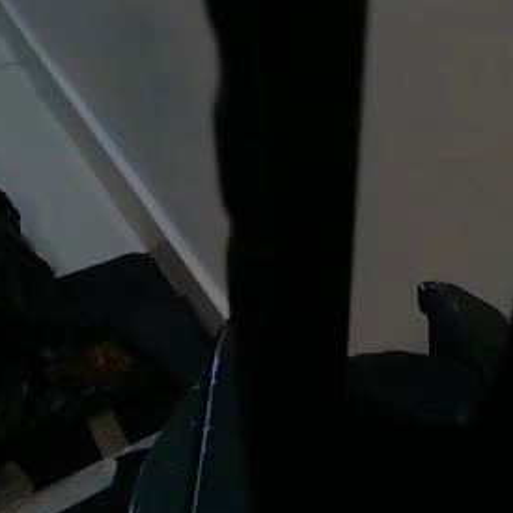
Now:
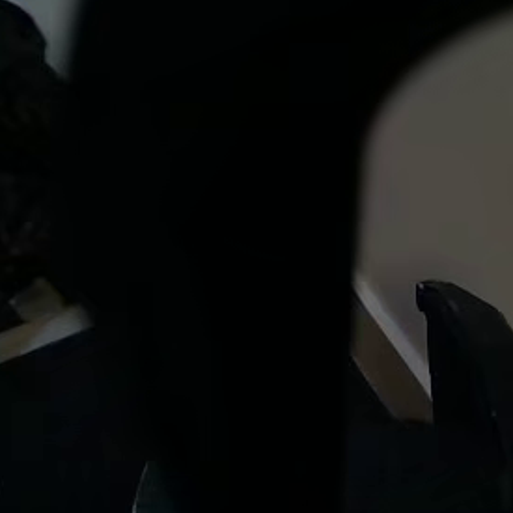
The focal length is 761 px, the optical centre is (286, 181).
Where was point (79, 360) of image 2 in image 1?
out of view
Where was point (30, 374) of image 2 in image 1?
out of view
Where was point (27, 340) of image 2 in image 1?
out of view
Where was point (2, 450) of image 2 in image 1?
out of view
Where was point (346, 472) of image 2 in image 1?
on the gripper
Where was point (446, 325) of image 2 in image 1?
on the gripper
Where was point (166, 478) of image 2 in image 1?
on the gripper
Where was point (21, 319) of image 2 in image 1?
out of view
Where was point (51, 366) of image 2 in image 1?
out of view
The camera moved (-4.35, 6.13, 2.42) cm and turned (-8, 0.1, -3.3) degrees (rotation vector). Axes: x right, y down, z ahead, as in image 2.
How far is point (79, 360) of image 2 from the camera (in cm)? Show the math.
Same point in image 1: out of view, so can't triangulate
Depth ~ 73.5 cm
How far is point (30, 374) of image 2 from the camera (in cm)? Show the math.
Same point in image 1: out of view, so can't triangulate
Depth ~ 72.4 cm
